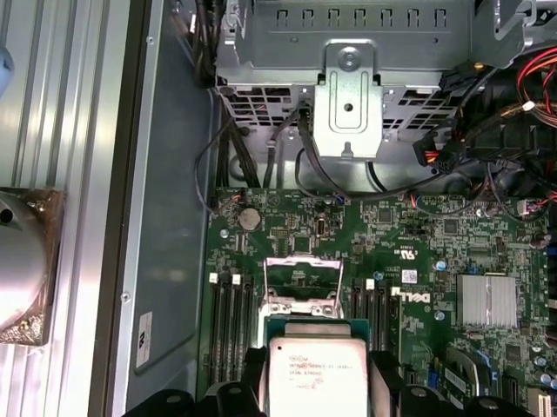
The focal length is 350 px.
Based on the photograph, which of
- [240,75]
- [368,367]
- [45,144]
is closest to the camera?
[368,367]

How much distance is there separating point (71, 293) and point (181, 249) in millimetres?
175

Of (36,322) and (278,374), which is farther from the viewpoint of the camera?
(36,322)

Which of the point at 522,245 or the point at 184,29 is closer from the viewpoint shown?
the point at 184,29

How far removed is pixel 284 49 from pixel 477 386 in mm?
270

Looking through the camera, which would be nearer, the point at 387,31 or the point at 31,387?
the point at 387,31

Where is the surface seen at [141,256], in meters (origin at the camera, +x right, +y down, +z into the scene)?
(-0.072, 0.023, 0.179)

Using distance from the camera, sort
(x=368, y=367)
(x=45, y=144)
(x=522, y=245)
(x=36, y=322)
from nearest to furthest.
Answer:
(x=368, y=367) → (x=522, y=245) → (x=36, y=322) → (x=45, y=144)

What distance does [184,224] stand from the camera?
0.875ft

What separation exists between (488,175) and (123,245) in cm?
29.1

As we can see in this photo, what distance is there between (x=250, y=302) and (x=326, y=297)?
69mm

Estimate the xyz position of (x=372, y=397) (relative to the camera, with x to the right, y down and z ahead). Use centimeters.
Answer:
(3.7, 7.3, 13.4)

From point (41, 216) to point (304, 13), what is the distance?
0.320 m

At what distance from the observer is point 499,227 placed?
0.994 feet

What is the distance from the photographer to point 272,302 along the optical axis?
304mm

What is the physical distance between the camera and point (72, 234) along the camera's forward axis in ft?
1.177

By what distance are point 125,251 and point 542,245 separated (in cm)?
33.0

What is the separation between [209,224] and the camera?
1.062ft

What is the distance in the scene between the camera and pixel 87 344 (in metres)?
0.346

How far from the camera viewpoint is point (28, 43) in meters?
0.388

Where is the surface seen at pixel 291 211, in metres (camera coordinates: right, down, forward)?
(0.012, -0.002, 0.319)

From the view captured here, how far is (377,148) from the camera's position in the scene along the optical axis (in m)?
0.238

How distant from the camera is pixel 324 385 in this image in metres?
0.138
